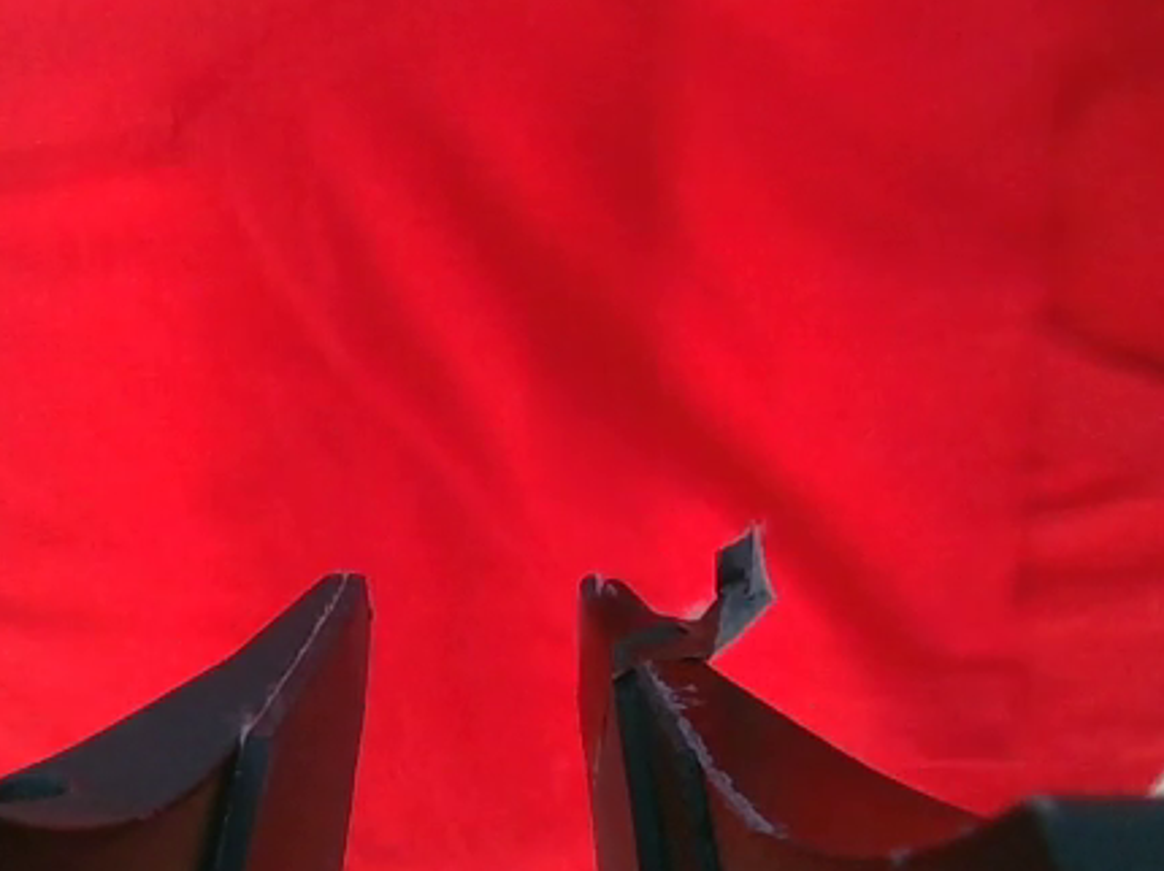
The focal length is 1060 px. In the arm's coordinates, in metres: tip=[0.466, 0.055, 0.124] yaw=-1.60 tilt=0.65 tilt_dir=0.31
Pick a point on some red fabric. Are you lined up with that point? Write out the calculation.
Red fabric: pixel (155, 225)
Where the gripper would land if it went straight down: (585, 437)
Error right in the image: about -0.104 m
Error up in the image: about 0.046 m
Image right, in the arm's axes = (cos(yaw), sin(yaw)) = (cos(-1.60), sin(-1.60)) = (-0.029, -1.000)
Image up, in the arm's axes = (-sin(yaw), cos(yaw)) = (1.000, -0.029)
Move = error right * image right + error up * image up = -0.104 * (-0.029, -1.000) + 0.046 * (1.000, -0.029) = (0.049, 0.103) m
New position = tip + move = (0.466, 0.055) + (0.049, 0.103) = (0.515, 0.158) m
Length of the move = sqrt(0.049^2 + 0.103^2) = 0.114 m
Lined up (within 0.02 m)? 0.114 >= 0.02, so no
